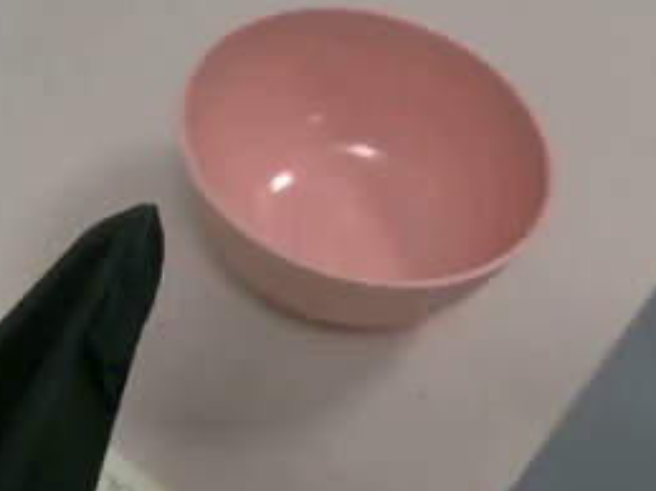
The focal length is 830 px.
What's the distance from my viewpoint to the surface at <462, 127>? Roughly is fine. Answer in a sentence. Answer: The surface at <462, 127> lies at roughly 369 mm from the camera.
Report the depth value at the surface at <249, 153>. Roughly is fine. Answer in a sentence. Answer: Measured from the camera, the surface at <249, 153> is 377 mm away.
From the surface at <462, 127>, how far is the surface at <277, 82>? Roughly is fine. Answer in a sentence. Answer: In the real scene, the surface at <462, 127> and the surface at <277, 82> are separated by 85 mm, point to point.
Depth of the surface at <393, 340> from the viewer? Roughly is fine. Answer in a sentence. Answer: The distance from the camera to the surface at <393, 340> is 352 mm.
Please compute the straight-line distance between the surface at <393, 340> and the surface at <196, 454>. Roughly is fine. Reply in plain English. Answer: Straight-line distance, the surface at <393, 340> to the surface at <196, 454>: 95 mm.
